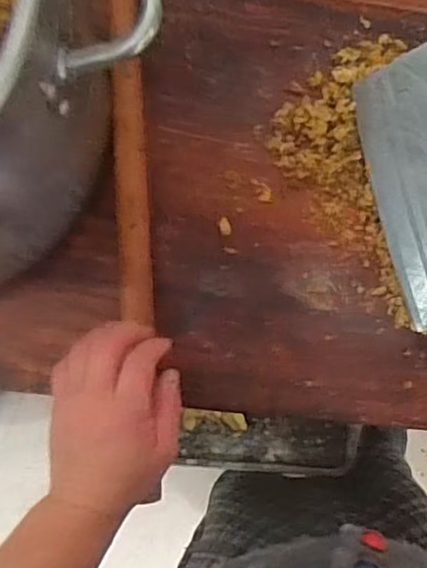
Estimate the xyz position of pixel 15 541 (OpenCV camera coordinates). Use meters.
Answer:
(-0.119, 0.160, 0.378)

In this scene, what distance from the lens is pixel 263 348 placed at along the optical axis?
493mm

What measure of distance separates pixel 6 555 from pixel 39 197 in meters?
0.238

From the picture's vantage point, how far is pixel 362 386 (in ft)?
1.594

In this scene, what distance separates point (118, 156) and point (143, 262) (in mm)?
88

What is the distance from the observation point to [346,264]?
19.80 inches

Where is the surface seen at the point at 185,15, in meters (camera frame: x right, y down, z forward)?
(-0.020, -0.234, 0.548)

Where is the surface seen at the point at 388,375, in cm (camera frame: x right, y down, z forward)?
(15.1, 8.0, 48.5)

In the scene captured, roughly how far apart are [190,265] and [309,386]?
146 millimetres

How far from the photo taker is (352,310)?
497mm

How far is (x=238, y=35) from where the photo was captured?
54.6 cm

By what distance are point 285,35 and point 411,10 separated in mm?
122

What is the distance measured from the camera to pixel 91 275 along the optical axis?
0.528 meters

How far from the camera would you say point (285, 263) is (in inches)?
19.96

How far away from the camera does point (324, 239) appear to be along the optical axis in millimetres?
509

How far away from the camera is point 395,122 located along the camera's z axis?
469 millimetres

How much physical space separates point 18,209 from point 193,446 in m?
0.660

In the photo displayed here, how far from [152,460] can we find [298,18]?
1.326 ft
